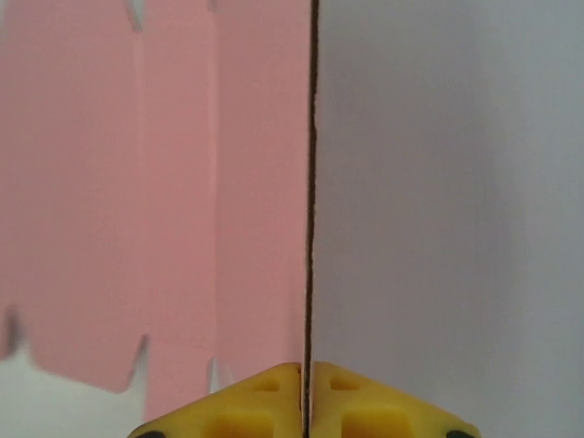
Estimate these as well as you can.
Prompt: Need to know how much deeper the surface at (508,394) is than the surface at (156,333). In cm, please. Digits only.
Response: 4.2

Prompt: Need to know how much deeper the surface at (468,138) is than the surface at (164,130). In cm, please. Digits only.
Response: 5.5

Prompt: From the camera's point of view, is the surface at (408,268) more than 10 cm away?
Response: Yes.

